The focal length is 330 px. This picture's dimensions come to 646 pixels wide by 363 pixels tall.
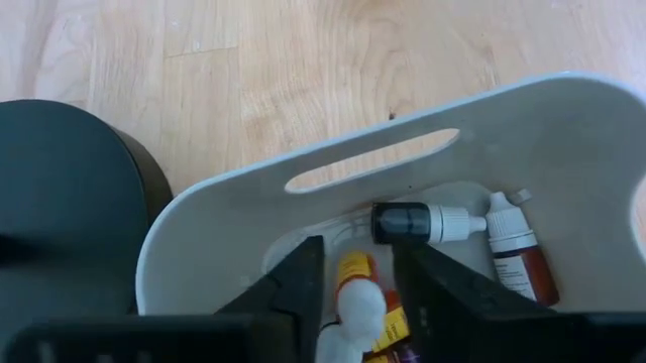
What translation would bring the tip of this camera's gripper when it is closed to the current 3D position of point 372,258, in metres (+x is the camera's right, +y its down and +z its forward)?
(0.011, 0.013, 0.035)

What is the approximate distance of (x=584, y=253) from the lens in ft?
0.384

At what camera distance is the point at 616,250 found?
105mm

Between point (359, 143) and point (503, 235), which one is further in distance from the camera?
point (503, 235)

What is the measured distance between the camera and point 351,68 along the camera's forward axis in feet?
0.589

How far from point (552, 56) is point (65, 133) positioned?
248 mm

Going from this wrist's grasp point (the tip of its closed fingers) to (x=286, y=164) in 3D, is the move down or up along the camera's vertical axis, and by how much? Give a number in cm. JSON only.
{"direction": "up", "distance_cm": 2.5}

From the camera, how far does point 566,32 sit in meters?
0.171

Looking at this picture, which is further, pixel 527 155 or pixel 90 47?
pixel 90 47

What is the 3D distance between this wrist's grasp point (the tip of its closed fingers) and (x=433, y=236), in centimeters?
4.6

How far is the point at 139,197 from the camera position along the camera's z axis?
0.473 feet

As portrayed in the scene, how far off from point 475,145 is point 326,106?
8.5 centimetres

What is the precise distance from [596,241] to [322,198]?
0.317 feet

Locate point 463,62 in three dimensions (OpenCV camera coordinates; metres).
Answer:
(0.074, -0.066, 0.174)

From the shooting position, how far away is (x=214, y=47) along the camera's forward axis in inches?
7.54

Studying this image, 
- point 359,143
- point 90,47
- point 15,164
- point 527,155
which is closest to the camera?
point 359,143

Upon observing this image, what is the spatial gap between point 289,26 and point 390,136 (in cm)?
13.4

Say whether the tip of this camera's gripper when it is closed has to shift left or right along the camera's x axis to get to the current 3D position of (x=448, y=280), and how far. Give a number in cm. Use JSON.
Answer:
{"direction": "right", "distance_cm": 1.7}

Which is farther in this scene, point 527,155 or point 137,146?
point 137,146

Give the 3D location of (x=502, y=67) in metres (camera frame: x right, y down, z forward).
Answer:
(0.093, -0.062, 0.171)

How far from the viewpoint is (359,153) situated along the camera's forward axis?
94 millimetres

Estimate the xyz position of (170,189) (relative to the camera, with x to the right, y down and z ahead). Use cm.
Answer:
(-8.2, 0.2, 17.2)

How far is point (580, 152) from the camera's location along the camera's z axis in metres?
0.103

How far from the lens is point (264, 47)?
18.8 centimetres

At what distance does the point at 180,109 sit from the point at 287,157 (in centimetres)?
12.8

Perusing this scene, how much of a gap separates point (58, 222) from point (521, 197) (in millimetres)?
202

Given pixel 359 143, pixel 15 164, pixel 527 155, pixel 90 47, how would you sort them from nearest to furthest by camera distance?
pixel 359 143, pixel 527 155, pixel 15 164, pixel 90 47
